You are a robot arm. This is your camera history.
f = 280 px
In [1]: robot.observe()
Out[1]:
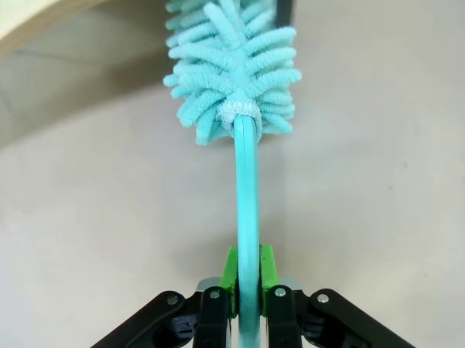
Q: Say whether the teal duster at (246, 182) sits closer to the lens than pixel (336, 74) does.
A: Yes.
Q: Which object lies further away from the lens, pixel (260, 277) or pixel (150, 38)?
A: pixel (150, 38)
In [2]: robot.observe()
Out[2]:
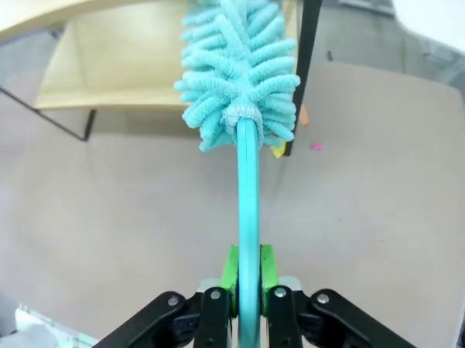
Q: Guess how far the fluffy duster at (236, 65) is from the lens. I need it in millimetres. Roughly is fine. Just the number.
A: 127
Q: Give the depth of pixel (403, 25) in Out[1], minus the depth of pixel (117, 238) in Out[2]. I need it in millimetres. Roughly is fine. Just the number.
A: -240
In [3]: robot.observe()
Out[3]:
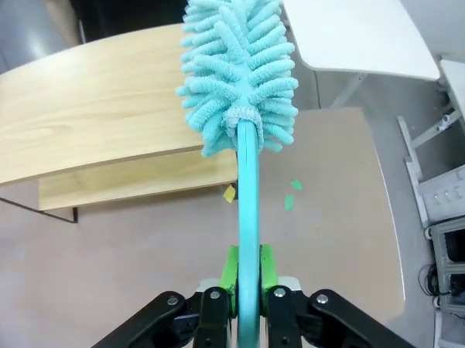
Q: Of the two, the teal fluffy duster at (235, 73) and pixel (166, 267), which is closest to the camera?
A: teal fluffy duster at (235, 73)
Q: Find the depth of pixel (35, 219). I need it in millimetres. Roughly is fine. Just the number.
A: 598
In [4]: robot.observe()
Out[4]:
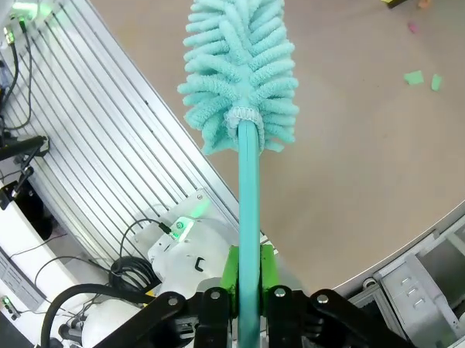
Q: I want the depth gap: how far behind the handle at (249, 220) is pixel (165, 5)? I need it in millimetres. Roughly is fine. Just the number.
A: 253
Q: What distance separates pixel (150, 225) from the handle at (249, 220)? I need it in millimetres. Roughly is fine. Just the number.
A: 561
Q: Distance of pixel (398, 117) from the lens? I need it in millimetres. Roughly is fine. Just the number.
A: 397
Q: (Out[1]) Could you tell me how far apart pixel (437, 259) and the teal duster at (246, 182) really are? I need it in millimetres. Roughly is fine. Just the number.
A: 242
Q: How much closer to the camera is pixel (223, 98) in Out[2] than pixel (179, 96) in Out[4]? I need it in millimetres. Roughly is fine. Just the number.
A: 285
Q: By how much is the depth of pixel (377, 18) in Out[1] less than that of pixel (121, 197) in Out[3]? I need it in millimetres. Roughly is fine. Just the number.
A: 239
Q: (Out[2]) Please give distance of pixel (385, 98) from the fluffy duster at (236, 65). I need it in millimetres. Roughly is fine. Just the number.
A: 462
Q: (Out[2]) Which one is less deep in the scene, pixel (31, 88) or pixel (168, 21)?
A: pixel (168, 21)
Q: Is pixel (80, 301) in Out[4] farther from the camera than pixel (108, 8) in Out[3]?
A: Yes.
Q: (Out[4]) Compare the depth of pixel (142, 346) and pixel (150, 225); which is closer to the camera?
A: pixel (142, 346)
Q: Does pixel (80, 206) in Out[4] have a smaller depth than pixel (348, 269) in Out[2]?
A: No.
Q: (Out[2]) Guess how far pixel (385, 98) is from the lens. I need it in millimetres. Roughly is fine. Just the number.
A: 471
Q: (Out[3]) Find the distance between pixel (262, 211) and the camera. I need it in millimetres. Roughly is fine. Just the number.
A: 639
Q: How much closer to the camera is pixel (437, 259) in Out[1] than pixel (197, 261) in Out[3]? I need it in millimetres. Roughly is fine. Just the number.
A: 378
